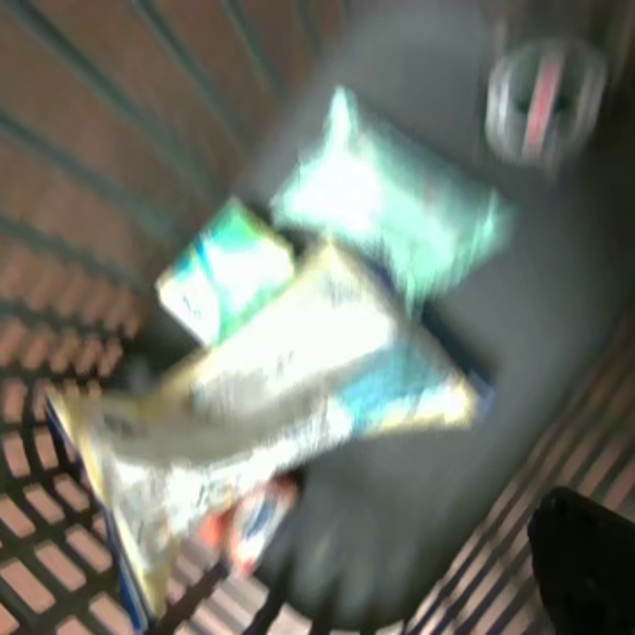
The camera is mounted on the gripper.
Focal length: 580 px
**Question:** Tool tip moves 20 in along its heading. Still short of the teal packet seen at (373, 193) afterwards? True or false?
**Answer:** False

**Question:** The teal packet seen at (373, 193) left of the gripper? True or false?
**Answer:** False

